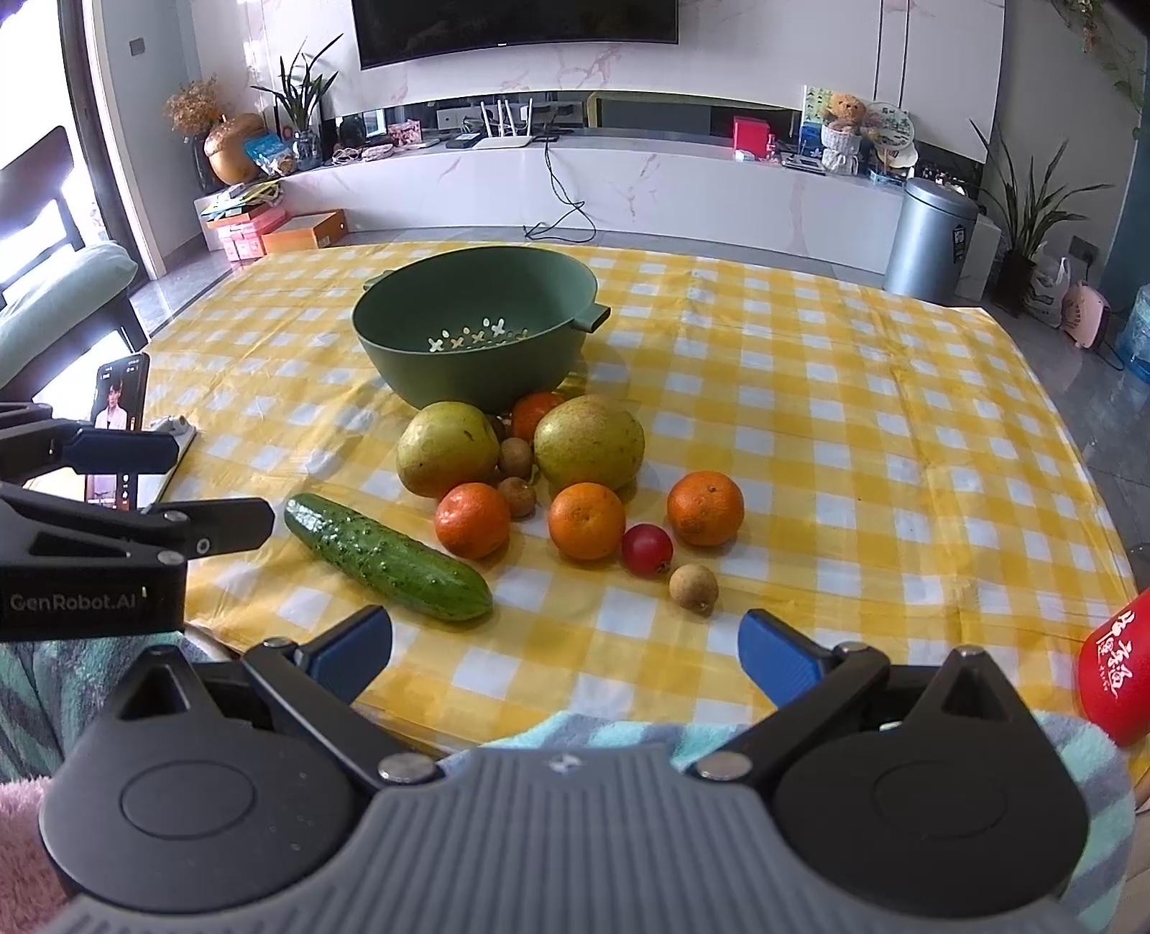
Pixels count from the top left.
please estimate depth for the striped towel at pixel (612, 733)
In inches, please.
8.4 inches, roughly.

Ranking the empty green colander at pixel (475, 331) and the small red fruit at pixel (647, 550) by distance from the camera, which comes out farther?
The more distant is the empty green colander.

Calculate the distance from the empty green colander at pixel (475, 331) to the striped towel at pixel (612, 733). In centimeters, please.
I get 40.1 centimeters.

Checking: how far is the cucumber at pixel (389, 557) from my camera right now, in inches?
Somewhere near 11.2 inches.

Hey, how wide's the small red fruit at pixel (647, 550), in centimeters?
3.1 centimeters, roughly.

